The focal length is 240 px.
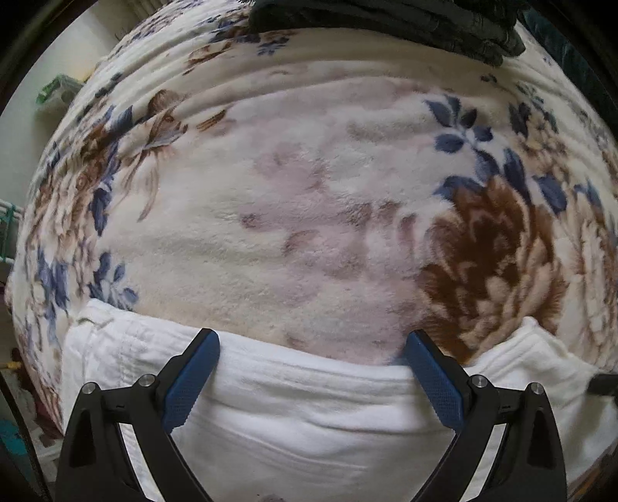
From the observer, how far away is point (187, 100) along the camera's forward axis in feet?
0.49

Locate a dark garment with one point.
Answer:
[386, 19]

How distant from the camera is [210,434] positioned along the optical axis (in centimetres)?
10.3

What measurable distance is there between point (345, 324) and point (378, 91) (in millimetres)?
164

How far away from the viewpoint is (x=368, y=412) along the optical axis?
10.2cm

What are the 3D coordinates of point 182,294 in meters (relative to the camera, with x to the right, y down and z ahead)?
(-0.078, 0.018, 0.128)

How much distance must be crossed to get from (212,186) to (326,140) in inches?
3.05

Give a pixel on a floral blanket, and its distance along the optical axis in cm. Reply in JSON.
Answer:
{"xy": [309, 212], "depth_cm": 12.8}

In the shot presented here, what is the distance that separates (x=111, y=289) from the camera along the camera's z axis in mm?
135

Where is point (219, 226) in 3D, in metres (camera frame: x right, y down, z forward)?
(-0.053, -0.022, 0.131)

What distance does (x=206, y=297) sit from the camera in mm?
126

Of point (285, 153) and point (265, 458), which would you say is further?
point (285, 153)

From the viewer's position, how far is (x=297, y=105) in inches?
5.48

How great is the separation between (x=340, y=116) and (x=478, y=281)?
0.450 ft

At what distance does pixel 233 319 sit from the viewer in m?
0.12

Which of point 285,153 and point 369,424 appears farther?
point 285,153

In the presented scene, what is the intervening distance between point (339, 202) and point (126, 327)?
159mm

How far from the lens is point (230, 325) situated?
0.402ft
